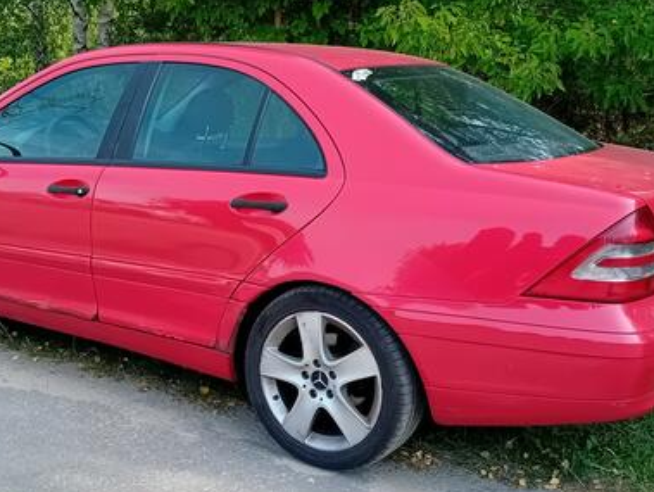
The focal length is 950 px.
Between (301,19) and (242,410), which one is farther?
(301,19)

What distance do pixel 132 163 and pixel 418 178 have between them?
4.29 ft

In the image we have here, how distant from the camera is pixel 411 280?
127 inches

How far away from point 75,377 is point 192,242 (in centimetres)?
114

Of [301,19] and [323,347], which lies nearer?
[323,347]

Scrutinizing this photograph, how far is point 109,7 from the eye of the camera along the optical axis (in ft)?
29.8

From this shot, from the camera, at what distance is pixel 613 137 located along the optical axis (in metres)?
8.82

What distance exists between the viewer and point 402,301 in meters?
3.24

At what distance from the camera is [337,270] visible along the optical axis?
10.9 ft

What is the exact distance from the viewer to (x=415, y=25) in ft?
20.8

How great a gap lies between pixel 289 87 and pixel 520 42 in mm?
3462

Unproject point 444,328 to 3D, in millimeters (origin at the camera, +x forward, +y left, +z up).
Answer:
(3184, -385, -273)

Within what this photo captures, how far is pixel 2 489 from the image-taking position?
3.27 meters

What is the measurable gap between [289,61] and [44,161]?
4.16 ft

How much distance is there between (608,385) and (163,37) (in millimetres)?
6745

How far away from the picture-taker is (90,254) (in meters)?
4.01

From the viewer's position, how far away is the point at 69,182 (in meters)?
4.06

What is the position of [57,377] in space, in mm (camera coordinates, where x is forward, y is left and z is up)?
(4382, 1252, -610)

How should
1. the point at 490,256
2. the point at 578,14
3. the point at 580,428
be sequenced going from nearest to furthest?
the point at 490,256
the point at 580,428
the point at 578,14

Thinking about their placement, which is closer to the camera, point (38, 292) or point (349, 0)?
point (38, 292)

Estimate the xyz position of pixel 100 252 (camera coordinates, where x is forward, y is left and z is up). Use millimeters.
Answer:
(3975, 954, -29)

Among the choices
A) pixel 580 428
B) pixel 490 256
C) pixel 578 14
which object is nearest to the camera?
pixel 490 256

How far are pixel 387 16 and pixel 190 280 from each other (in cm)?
334
